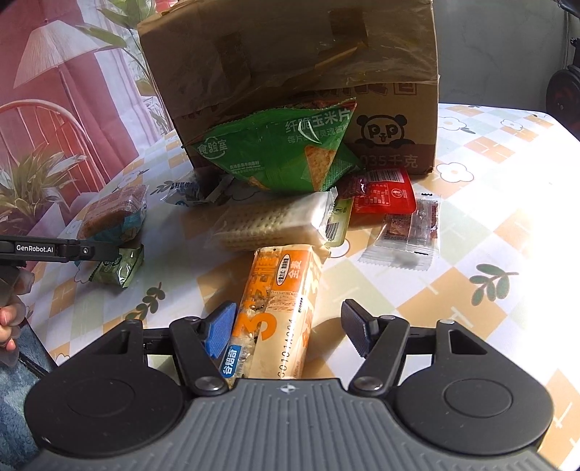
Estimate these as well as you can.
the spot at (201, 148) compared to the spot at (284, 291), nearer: The spot at (284, 291).
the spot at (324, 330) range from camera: 0.161 m.
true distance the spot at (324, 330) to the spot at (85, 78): 0.676 m.
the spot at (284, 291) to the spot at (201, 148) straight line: 0.131 m.
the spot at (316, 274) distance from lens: 0.178 m.
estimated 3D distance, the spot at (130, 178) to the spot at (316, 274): 0.440 m.
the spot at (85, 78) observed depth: 0.397 m.
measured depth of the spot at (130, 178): 0.447 m.
